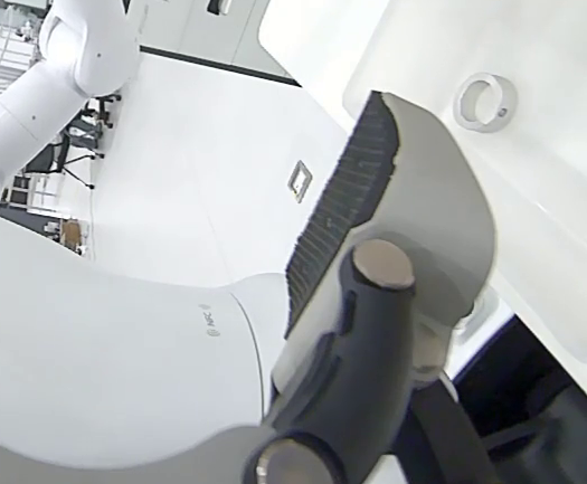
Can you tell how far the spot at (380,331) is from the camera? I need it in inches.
3 inches
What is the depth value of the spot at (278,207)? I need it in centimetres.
252 centimetres
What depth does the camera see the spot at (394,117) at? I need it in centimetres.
10 centimetres
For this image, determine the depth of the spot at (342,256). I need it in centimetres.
9 centimetres
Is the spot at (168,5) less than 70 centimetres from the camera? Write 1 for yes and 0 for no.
0
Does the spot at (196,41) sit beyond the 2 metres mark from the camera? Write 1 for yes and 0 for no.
0
